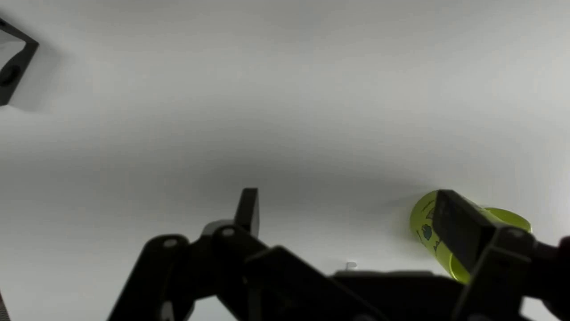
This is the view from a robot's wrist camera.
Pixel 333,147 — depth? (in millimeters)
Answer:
approx. 409 mm
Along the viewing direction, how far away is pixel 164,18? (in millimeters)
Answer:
approx. 343 mm
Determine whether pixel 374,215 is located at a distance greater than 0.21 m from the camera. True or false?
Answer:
true
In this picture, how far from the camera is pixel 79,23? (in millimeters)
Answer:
approx. 336 mm
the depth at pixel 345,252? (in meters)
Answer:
approx. 0.459 m
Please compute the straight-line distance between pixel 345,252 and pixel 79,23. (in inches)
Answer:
approx. 16.5 in
